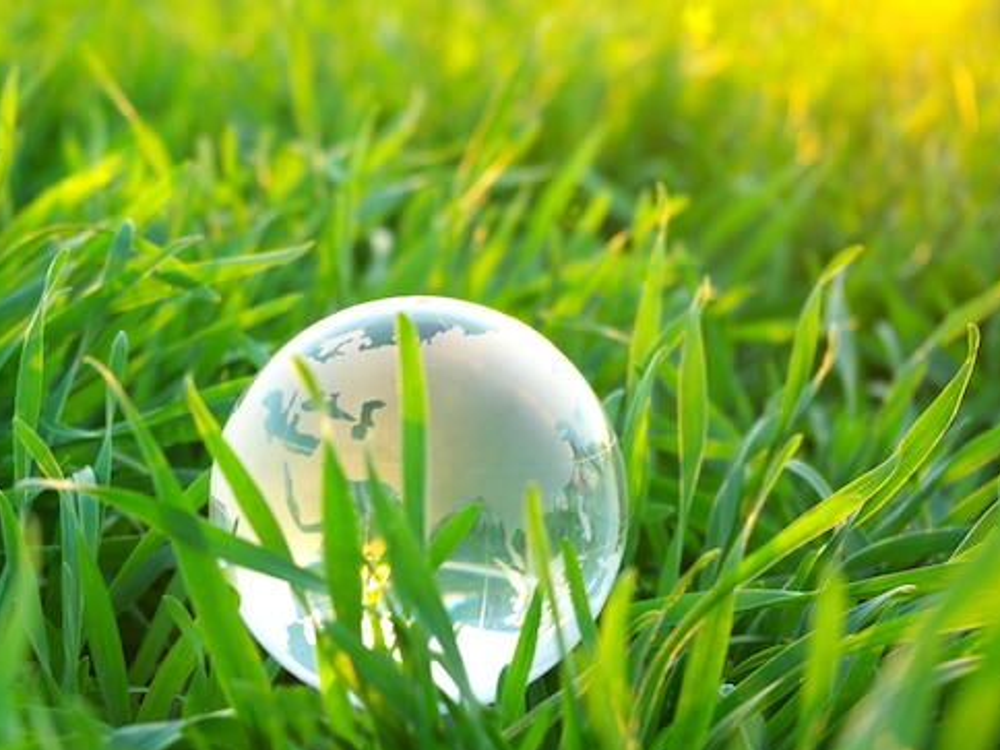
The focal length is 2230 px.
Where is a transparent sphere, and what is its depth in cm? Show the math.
Pixel: (467, 463)
Edges: (228, 426), (625, 517)
Size in pixels = sqrt((625 - 228)^2 + (517 - 426)^2) = 407 px
Actual size ≈ 7.8 cm
Distance from the camera = focal length * actual size / size in pixels = 2230 * 7.8 / 407 = 42.7 cm
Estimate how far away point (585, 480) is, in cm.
43.4
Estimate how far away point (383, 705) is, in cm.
40.3
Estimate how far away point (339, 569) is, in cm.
40.3
